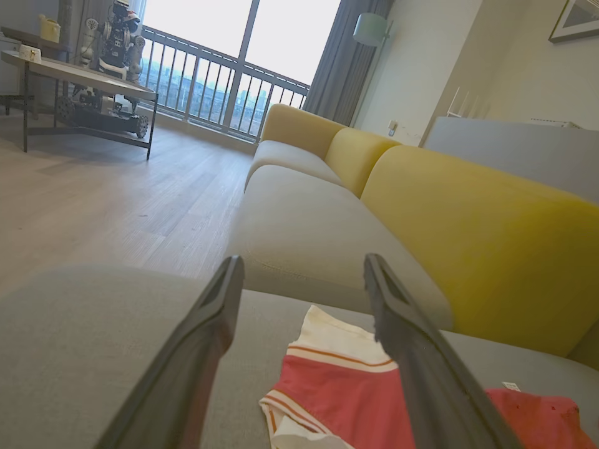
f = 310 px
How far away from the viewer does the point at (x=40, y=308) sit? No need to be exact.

32 cm

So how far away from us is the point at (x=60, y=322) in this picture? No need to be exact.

31 cm

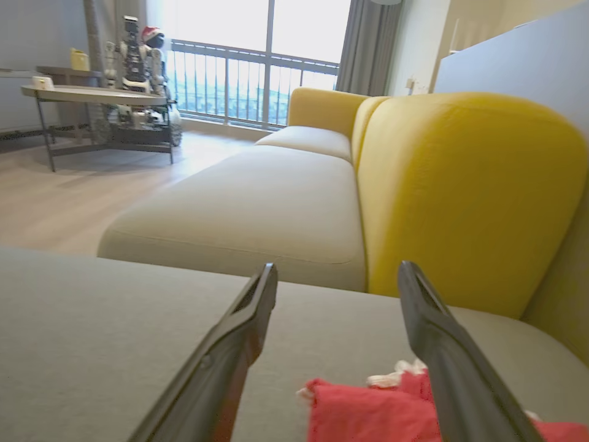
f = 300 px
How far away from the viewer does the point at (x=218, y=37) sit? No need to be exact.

375 cm

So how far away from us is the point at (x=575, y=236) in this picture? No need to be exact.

45 cm

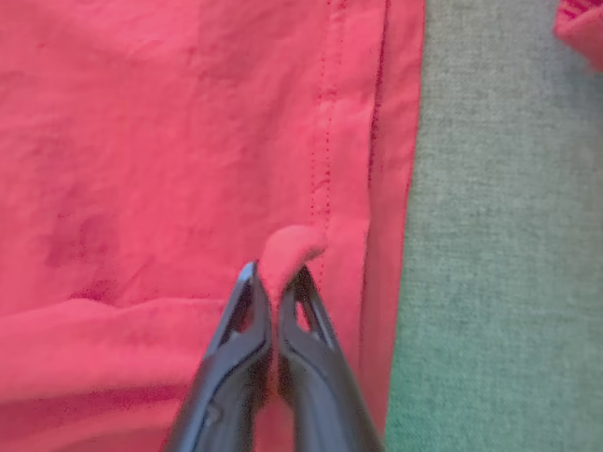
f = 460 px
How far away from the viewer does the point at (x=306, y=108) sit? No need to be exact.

14 cm

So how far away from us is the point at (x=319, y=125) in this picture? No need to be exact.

14 cm

